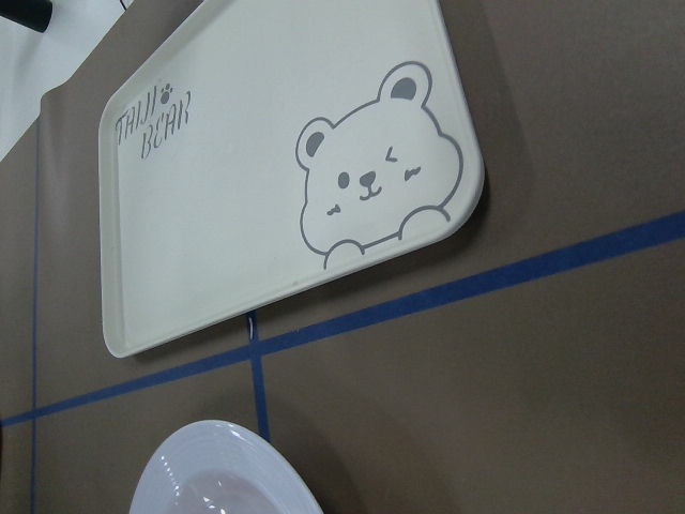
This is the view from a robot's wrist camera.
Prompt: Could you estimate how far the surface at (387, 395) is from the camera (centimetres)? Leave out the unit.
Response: 26.7

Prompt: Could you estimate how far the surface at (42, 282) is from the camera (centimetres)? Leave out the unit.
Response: 60.1

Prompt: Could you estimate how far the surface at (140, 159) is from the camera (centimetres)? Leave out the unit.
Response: 47.5

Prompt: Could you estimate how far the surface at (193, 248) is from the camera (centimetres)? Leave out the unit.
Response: 39.8

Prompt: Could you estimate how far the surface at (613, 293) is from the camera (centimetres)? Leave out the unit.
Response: 20.3

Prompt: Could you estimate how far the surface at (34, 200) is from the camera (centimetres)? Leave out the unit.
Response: 64.9

